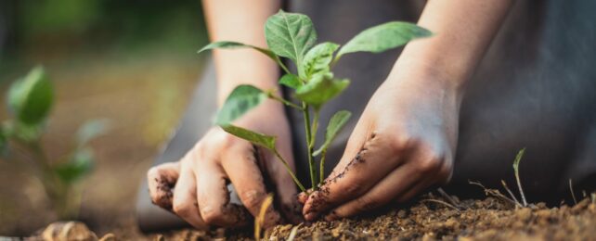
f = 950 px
Query: How far is the small sprout at pixel x=306, y=77 from me, looking through this camera? Round it.
Result: That's 26 in.
Query: Which is the more distant of the plant stem at pixel x=309, y=144 and pixel x=218, y=23?
Result: Pixel x=218, y=23 sits farther back.
Query: Relative to the camera, is pixel x=436, y=68 farther off than the green leaf at pixel x=383, y=37? Write 1 for yes and 0 for no.
Result: 1
